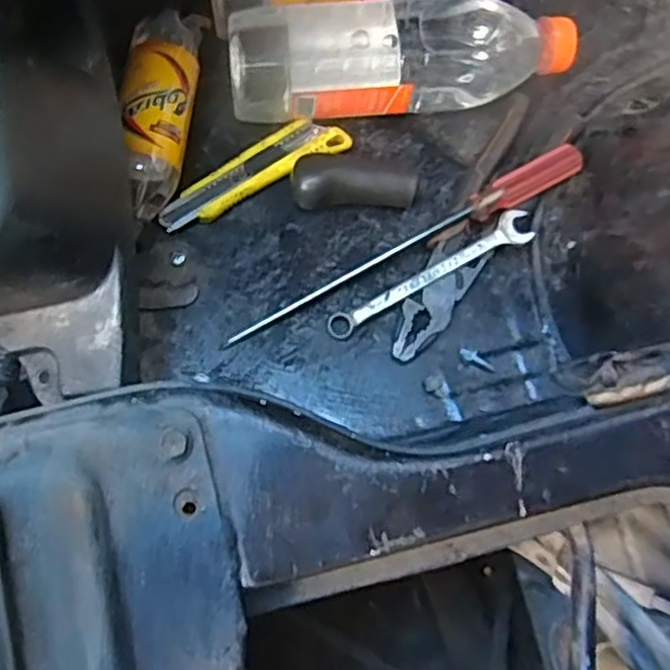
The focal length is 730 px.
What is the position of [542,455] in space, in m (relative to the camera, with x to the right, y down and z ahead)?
(0.076, 0.043, 0.297)

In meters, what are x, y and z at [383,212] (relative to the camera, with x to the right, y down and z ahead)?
(0.034, -0.091, 0.537)

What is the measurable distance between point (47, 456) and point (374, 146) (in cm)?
37.0

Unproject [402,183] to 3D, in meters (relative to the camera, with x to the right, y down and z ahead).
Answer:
(0.047, -0.108, 0.520)

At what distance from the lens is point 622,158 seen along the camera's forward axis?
51.2 cm

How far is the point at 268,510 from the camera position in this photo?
284 millimetres

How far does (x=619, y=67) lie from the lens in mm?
585

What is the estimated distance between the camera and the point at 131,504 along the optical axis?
278mm

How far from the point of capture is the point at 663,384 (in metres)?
0.316

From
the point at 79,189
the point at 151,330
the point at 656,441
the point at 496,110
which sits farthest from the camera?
the point at 496,110

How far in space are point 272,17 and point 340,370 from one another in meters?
0.259

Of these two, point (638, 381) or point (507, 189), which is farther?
point (507, 189)

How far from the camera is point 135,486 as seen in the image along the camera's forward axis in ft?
0.915

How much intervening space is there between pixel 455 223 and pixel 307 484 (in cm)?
28.1

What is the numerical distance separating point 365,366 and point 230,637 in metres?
0.258

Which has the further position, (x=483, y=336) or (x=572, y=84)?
(x=572, y=84)

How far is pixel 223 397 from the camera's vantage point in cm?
29.2

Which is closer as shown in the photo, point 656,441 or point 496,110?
point 656,441

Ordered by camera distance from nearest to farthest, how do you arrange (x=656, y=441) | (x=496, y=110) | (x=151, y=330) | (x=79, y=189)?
(x=656, y=441) → (x=79, y=189) → (x=151, y=330) → (x=496, y=110)

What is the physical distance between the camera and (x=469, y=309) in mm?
526

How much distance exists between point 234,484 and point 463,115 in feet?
1.264

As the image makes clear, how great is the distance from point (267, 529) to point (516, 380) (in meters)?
0.271

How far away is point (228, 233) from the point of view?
1.739ft
